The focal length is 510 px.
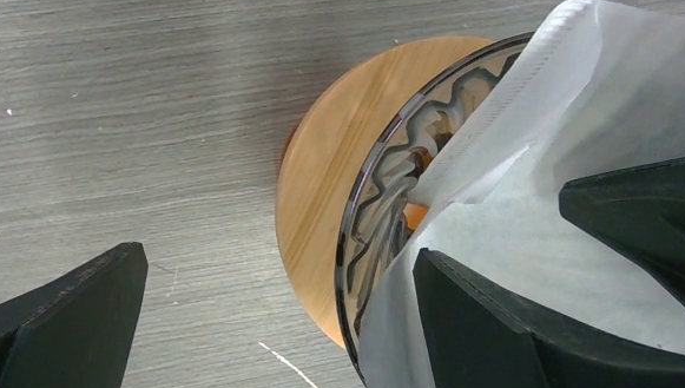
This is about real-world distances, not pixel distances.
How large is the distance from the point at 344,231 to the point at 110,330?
0.060m

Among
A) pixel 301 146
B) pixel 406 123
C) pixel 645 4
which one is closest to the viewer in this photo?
pixel 406 123

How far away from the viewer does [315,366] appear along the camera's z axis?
0.333m

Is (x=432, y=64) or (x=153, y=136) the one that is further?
(x=153, y=136)

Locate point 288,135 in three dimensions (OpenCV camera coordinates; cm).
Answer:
(-3.3, -3.5, 30.3)

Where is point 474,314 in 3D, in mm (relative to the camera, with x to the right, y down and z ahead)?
(26, 24, 106)

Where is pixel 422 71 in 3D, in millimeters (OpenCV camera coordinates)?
(26, -40, 170)

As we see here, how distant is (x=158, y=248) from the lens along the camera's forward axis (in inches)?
11.60

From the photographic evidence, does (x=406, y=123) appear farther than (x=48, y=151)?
No

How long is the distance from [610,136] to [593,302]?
49 millimetres

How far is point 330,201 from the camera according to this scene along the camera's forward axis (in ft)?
0.556

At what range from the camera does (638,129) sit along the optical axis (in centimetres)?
12.7

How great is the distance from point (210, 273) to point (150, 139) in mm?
88

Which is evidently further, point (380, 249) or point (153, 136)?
point (153, 136)

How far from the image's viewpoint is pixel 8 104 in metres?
0.261

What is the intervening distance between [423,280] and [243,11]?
0.696 ft

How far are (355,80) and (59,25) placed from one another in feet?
0.633

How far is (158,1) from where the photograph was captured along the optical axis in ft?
0.893

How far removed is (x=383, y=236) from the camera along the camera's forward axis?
0.122 metres

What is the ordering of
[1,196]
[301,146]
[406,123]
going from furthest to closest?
[1,196] > [301,146] > [406,123]

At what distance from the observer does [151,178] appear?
28.7 cm

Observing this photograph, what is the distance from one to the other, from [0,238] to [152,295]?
3.64 inches

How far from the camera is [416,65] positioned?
0.556 feet
